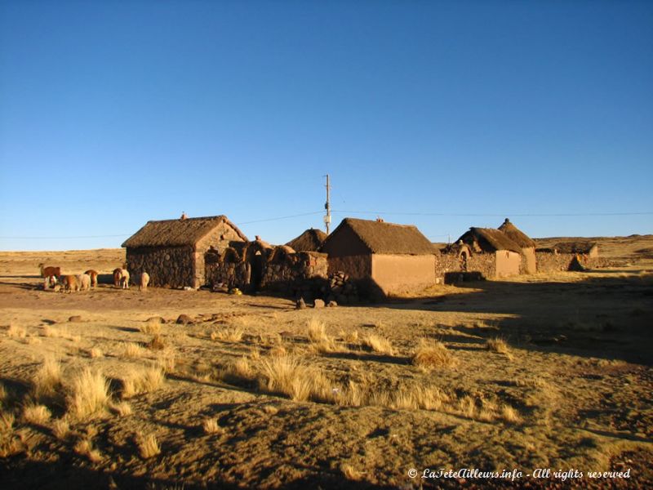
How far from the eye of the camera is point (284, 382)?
8.09m

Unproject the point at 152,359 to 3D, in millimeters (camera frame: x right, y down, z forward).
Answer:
(-3642, 2397, 10453)

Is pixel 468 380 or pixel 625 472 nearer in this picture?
pixel 625 472

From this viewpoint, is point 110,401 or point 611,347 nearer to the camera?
point 110,401

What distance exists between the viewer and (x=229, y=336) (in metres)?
13.5

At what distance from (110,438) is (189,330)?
8.25 metres

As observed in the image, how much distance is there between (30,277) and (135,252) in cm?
1925

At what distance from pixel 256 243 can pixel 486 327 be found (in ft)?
56.2

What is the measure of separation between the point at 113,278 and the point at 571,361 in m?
34.3

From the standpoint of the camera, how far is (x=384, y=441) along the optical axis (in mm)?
5543

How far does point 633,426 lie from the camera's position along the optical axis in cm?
640

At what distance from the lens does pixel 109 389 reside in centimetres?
847

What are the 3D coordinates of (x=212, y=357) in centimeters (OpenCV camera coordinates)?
(-246, 242, 1080)

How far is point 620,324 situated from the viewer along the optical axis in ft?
47.6

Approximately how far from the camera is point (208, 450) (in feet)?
19.3

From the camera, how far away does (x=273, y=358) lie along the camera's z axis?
33.2 feet

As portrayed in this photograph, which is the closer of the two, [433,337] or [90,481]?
[90,481]

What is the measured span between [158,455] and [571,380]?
687cm

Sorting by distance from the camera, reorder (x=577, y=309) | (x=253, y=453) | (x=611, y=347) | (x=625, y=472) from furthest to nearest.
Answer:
(x=577, y=309) > (x=611, y=347) > (x=253, y=453) > (x=625, y=472)

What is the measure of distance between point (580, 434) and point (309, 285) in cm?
2070

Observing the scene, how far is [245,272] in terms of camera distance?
93.1 ft

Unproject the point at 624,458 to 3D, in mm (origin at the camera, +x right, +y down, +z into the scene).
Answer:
(2979, 2137, 5008)

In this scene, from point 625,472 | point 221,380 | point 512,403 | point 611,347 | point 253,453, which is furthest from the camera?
point 611,347
